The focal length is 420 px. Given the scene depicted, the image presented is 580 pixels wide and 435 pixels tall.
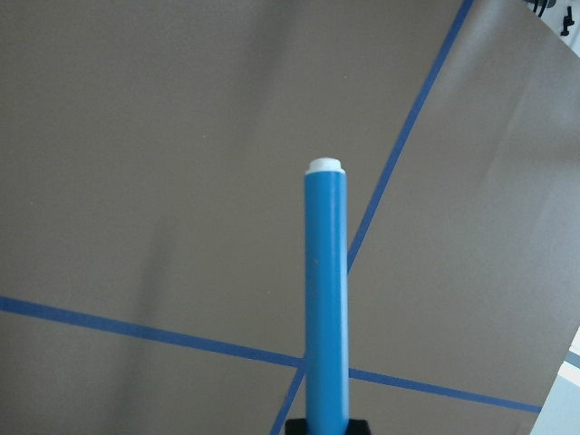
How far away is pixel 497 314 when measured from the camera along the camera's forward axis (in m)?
0.49

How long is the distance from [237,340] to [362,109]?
0.731 feet

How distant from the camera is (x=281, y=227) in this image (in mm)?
348

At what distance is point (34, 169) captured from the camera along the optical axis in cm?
26.7

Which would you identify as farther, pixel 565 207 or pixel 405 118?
pixel 565 207

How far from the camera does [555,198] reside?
484 mm

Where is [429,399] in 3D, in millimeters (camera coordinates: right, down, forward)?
(158, 208, 474)

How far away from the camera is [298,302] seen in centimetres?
37.3

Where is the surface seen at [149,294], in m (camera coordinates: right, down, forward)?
(-0.107, 0.060, 0.316)

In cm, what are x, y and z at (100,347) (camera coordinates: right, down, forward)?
(-14.1, 9.8, 31.0)

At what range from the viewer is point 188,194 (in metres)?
0.31

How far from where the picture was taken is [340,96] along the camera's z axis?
0.34m

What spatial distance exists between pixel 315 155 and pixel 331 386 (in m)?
0.23

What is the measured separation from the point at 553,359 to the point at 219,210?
1.672 ft

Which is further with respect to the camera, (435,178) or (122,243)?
(435,178)

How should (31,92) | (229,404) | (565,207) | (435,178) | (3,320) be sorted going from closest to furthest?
(31,92) → (3,320) → (229,404) → (435,178) → (565,207)

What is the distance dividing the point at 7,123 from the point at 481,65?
0.39 metres

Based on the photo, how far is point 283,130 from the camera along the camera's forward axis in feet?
1.08

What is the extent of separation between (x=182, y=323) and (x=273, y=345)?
3.40 inches

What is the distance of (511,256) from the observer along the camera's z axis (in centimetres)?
47.6

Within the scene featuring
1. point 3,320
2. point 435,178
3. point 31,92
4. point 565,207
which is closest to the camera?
point 31,92

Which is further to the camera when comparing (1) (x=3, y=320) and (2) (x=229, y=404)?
(2) (x=229, y=404)

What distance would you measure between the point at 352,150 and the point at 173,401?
0.26 meters
